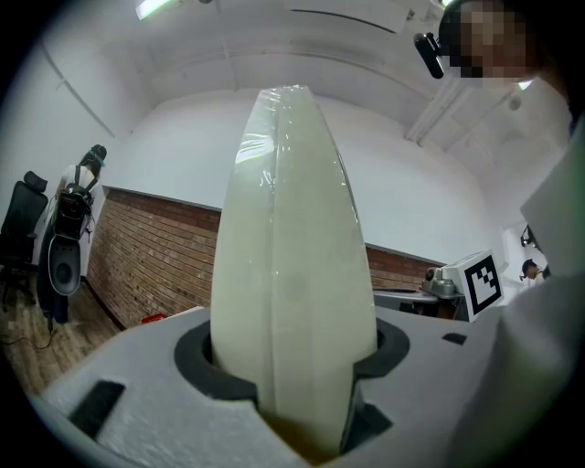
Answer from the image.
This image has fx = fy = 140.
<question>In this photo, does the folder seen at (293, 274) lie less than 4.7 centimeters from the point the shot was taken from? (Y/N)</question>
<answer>N</answer>
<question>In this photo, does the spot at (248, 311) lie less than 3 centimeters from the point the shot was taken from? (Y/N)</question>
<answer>N</answer>
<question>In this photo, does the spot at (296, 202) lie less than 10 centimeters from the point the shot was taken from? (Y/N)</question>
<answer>Y</answer>
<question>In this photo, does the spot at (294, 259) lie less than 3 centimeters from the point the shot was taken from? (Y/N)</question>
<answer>N</answer>
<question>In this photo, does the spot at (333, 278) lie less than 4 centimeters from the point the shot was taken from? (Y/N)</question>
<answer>N</answer>
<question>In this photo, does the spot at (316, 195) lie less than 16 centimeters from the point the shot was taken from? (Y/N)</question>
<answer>Y</answer>
